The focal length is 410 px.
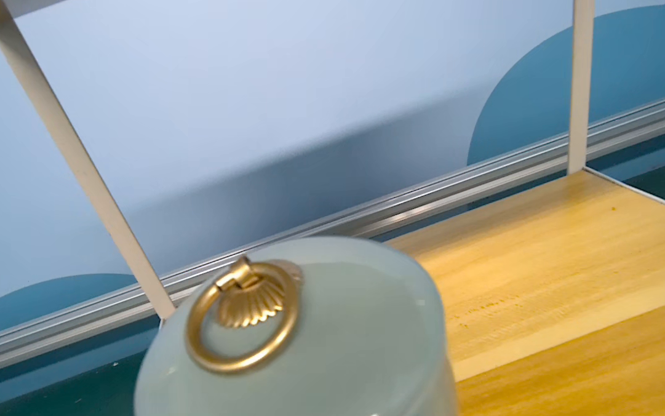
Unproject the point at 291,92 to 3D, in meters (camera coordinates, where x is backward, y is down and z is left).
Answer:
(-0.453, -0.112, 0.044)

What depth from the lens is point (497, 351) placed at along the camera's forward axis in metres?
0.170

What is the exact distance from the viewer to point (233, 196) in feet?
1.578

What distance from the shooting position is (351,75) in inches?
18.12

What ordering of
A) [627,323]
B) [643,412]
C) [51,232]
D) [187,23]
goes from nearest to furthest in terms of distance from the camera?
[643,412], [627,323], [187,23], [51,232]

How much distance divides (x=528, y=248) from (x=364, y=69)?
11.67 inches

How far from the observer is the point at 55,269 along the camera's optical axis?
46.6 centimetres

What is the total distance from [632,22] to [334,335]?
1.907 ft

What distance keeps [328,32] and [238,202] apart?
0.643 feet

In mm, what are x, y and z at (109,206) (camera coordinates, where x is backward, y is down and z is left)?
(-222, 0, 121)

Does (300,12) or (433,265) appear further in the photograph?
(300,12)

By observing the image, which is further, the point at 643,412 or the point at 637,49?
the point at 637,49

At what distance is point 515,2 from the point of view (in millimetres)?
469

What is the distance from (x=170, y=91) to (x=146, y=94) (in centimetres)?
2.4

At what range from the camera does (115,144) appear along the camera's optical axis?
0.434m

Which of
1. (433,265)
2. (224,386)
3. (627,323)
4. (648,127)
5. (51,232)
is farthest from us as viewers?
(648,127)

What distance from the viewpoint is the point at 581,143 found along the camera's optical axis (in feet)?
0.891

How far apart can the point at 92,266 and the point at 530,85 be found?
55.1 centimetres

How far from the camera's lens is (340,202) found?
1.680 ft

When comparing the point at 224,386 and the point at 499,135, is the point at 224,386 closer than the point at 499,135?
Yes

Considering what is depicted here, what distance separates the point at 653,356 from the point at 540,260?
0.214 feet

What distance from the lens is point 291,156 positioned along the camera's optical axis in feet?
1.571

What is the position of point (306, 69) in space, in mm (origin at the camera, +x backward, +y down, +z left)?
(-448, -132, 28)
